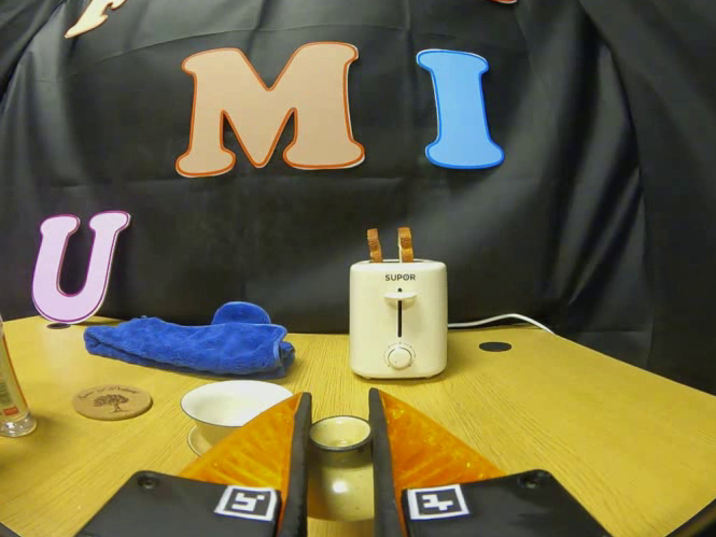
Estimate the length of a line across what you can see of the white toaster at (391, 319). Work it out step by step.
Actual size ≈ 12.6 cm
Edge pixels: (349, 319), (447, 319)
Apparent size = 447 - 349 = 98 px
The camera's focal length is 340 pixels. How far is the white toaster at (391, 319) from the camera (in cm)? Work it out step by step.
Distance from the camera = focal length * actual size / apparent size = 340 * 12.6 / 98 = 43.7 cm
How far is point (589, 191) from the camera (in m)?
0.60
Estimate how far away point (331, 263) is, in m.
0.68
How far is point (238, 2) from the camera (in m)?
0.61
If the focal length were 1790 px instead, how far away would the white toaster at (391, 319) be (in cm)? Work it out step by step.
Distance from the camera = focal length * actual size / apparent size = 1790 * 12.6 / 98 = 230.1 cm
